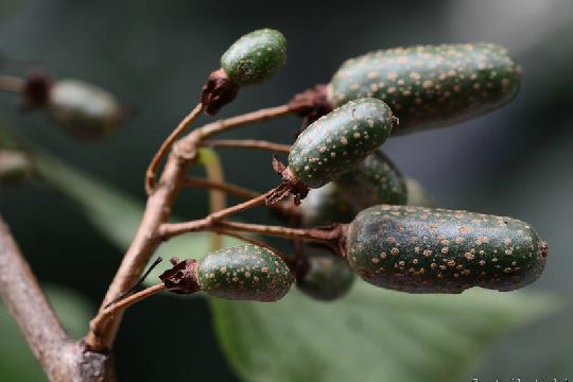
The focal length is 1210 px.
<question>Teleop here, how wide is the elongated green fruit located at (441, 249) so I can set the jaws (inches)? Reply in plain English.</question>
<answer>The width across the elongated green fruit located at (441, 249) works out to 0.3in.</answer>
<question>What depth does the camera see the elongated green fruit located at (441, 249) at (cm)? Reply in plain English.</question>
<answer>The distance from the camera to the elongated green fruit located at (441, 249) is 12.0cm.</answer>
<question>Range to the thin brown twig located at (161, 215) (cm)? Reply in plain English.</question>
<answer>The depth of the thin brown twig located at (161, 215) is 13.4cm.</answer>
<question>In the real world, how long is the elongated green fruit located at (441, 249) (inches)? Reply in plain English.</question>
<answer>The actual length of the elongated green fruit located at (441, 249) is close to 0.8in.</answer>
